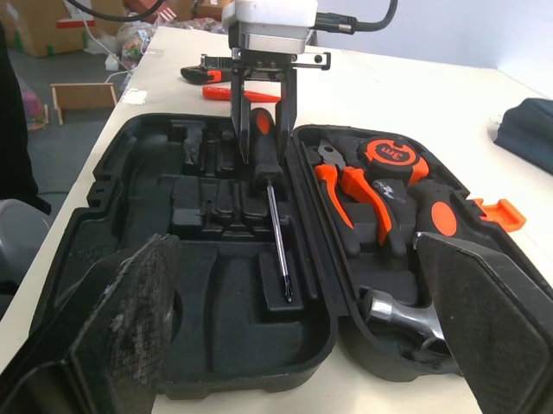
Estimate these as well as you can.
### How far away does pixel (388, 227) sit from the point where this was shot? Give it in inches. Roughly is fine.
Approximately 9 inches

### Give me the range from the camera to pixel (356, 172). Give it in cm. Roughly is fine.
Approximately 29 centimeters

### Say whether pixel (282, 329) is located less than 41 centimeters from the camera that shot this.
Yes

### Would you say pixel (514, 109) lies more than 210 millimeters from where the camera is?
Yes

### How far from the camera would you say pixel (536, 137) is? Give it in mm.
Approximately 423 millimeters

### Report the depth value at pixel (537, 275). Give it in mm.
Approximately 209 millimeters

